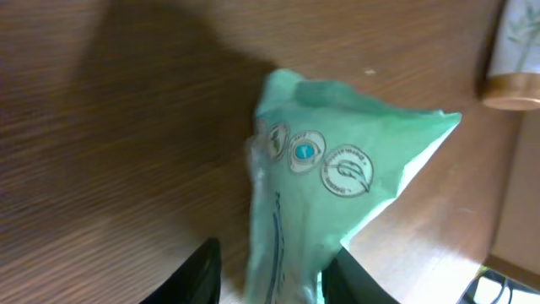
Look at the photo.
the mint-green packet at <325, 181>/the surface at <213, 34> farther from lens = The surface at <213, 34>
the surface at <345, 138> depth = 3.2 in
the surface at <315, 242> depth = 3.1 in
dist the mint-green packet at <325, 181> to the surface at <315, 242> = 0.7 in
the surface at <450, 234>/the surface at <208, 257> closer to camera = The surface at <208, 257>
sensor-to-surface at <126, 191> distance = 3.9 in
